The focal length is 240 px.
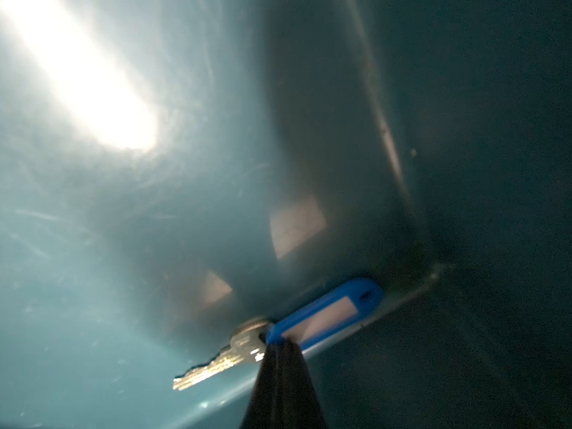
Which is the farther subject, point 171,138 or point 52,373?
point 52,373

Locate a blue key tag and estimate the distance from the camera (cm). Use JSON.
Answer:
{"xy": [325, 314], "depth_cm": 9.2}

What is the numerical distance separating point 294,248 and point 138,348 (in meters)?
0.065

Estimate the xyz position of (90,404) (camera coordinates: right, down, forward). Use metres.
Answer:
(-0.077, 0.070, 0.093)

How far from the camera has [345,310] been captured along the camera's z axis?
0.093m

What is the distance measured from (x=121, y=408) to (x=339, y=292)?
10.2 cm

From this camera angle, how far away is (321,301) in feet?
0.294

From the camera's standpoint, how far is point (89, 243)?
59 millimetres

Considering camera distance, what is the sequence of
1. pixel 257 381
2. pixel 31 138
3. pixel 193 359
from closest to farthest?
1. pixel 31 138
2. pixel 257 381
3. pixel 193 359

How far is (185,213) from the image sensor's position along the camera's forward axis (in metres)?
0.062

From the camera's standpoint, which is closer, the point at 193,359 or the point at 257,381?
the point at 257,381

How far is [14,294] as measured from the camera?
0.201 feet

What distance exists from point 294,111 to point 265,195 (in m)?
0.022

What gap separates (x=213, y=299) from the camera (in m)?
0.081

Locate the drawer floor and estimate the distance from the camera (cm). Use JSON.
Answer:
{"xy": [57, 260], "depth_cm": 5.9}

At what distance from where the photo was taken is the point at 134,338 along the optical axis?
0.081 m

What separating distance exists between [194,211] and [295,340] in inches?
2.51

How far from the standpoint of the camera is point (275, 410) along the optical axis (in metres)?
0.063

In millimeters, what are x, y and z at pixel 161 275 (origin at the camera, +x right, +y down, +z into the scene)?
(-37, 17, 71)
